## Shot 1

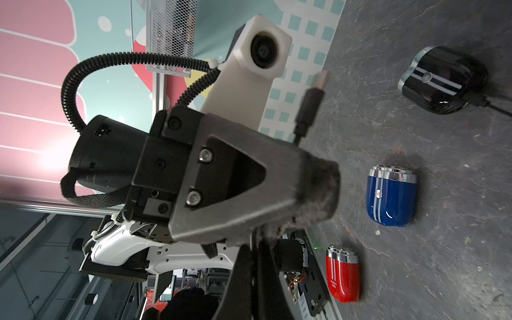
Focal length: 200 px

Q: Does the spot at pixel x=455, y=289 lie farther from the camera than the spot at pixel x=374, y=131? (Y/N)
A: N
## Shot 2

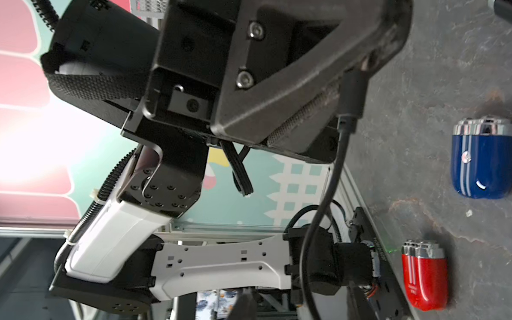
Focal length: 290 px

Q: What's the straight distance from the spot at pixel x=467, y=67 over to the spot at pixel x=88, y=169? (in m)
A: Approximately 0.790 m
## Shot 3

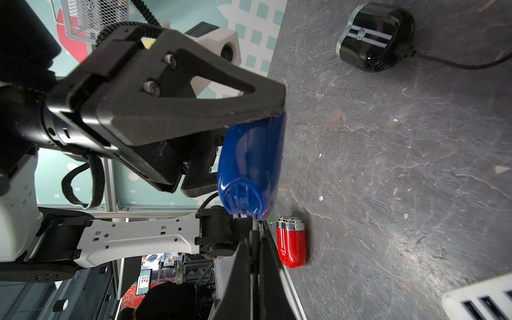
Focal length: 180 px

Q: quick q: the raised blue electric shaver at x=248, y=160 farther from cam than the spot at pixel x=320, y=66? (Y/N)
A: N
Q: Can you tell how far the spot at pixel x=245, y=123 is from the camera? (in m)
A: Approximately 0.091 m
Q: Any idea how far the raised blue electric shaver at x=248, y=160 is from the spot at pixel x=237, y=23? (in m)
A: Approximately 0.535 m
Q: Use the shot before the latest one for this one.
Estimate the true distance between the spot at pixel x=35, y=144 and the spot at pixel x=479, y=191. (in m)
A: Approximately 0.843 m
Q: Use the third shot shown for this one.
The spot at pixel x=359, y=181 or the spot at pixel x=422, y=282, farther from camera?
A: The spot at pixel x=359, y=181
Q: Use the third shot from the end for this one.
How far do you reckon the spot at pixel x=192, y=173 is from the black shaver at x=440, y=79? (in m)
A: Approximately 0.256 m
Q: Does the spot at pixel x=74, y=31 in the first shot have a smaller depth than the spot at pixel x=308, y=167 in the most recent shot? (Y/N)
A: N
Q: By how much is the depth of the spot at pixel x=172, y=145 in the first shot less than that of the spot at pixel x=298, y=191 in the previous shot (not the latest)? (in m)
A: 0.671 m
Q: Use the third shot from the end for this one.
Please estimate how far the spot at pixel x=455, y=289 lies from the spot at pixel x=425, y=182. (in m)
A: Approximately 0.100 m
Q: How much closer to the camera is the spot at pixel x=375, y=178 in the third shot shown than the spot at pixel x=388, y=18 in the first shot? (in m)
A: 0.119 m
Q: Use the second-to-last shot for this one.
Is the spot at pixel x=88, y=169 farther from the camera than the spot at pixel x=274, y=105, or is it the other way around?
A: The spot at pixel x=88, y=169
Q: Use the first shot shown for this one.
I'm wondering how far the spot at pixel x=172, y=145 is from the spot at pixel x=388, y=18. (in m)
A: Approximately 0.391 m
